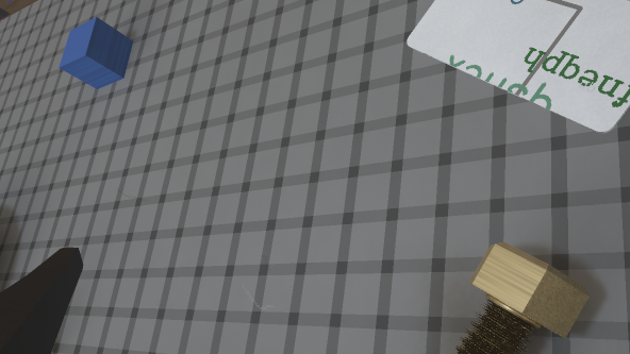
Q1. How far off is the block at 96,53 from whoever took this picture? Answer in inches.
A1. 13.3

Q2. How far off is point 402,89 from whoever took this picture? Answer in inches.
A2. 8.7

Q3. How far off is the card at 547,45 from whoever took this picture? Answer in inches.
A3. 7.5

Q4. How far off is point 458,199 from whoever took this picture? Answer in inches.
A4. 7.5

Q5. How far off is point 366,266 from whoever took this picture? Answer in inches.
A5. 7.9

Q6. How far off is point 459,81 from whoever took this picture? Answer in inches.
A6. 8.2

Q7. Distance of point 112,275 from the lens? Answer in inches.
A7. 11.2

